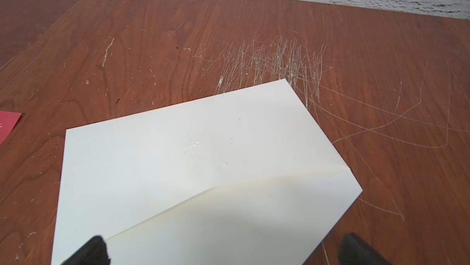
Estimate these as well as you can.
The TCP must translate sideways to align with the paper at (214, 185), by 0.4cm left.
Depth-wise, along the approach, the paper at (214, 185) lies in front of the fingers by 7.6cm.
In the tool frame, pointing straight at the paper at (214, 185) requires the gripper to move down.
